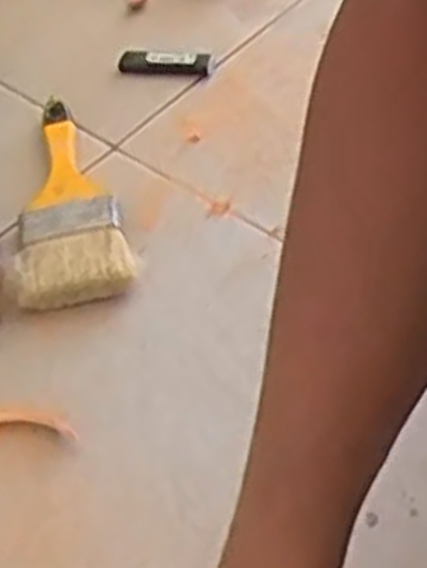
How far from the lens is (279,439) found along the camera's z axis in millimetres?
408

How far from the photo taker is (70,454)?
62.4cm

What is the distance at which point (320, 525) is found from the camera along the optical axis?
403 millimetres

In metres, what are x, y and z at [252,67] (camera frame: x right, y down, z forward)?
(0.033, -0.184, 0.852)

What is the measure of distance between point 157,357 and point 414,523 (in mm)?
192

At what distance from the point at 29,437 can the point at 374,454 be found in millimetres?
284

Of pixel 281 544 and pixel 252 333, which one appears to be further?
pixel 252 333

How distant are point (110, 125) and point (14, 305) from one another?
0.200m

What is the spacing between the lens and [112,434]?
629 mm

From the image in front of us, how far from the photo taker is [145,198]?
2.463 ft

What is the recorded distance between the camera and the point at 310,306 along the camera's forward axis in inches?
15.62

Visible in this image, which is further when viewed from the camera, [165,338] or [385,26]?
[165,338]

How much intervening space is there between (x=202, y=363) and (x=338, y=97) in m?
0.301

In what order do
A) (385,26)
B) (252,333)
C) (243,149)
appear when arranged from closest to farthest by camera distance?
(385,26)
(252,333)
(243,149)

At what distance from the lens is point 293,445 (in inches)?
15.82

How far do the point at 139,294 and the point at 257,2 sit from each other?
0.348 metres

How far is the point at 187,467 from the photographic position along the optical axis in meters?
0.604

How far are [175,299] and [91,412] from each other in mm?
100

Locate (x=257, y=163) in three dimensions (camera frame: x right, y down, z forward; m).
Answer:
(0.034, -0.093, 0.778)

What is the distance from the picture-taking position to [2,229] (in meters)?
0.751

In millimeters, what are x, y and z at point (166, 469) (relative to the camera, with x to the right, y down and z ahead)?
(-27, 106, 606)

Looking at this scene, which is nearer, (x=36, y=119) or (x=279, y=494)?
(x=279, y=494)

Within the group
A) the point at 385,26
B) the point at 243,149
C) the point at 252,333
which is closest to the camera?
the point at 385,26
